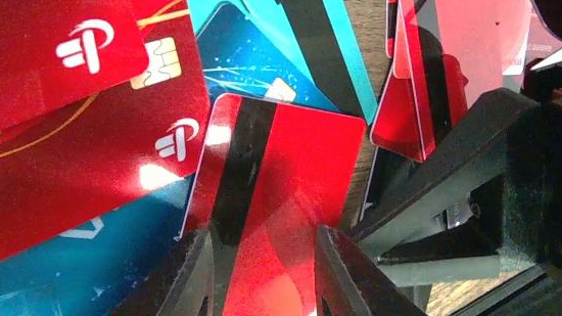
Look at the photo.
**Judging by the camera view, is the red VIP credit card located at (34,29) farther away than 0.1 m from the gripper's fingertips, straight-line? Return a boolean.**
false

**The blue card located at (242,62) stays where it is. Does the red VIP credit card located at (34,29) need to be moved left or right to reach it?**
right

